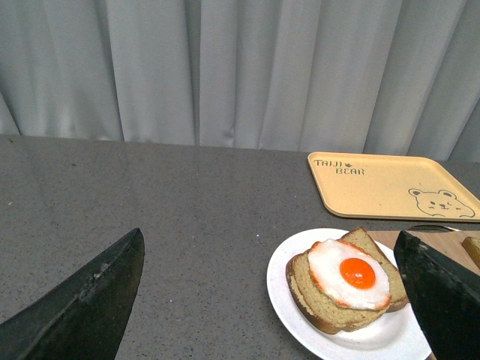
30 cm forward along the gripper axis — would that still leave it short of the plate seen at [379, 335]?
no

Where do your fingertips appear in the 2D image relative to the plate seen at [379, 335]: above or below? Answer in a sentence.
The fingertips appear above the plate seen at [379, 335] in the 2D image.

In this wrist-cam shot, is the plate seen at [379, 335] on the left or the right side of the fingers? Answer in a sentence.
Relative to the gripper, the plate seen at [379, 335] is on the right.

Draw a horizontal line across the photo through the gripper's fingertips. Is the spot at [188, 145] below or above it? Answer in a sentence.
In the photo, the spot at [188, 145] is above the gripper's fingertips.

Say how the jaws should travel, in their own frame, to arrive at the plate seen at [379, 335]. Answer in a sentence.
You'd move 14.8 cm to the right, 25.0 cm down and 12.7 cm forward.

